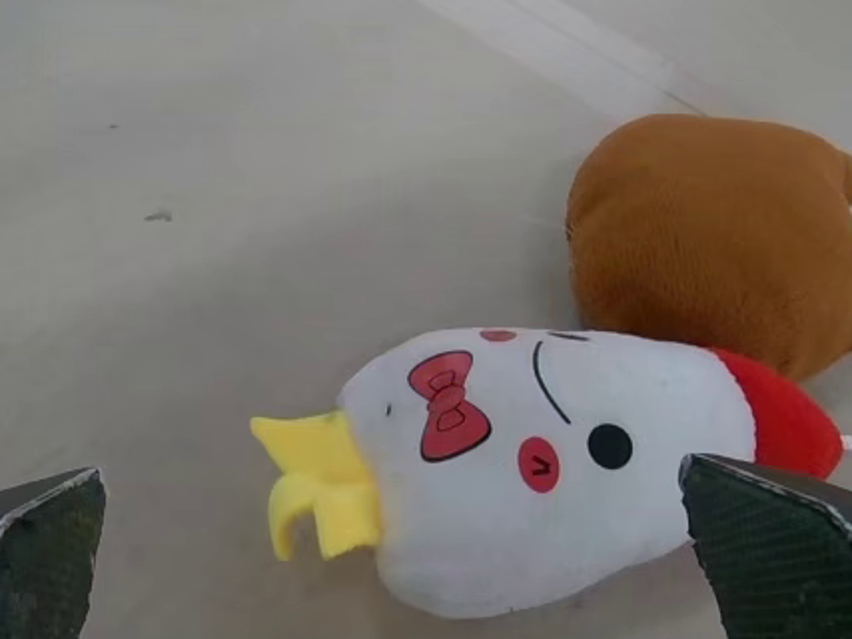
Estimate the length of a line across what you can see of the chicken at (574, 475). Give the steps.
Actual size ≈ 5.2 cm
Endpoints: (512, 330), (615, 572)
Size in the image = √((615 − 512)² + (572 − 330)²) = 263 px
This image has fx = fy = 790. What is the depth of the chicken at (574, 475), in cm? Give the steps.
Depth = focal length × actual size ÷ size in the image = 790 × 5.2 ÷ 263 = 15.6 cm
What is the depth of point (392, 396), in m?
0.16
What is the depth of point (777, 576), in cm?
8.2
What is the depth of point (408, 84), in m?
0.29
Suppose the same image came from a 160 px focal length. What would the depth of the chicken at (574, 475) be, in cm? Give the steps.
Depth = focal length × actual size ÷ size in the image = 160 × 5.2 ÷ 263 = 3.2 cm
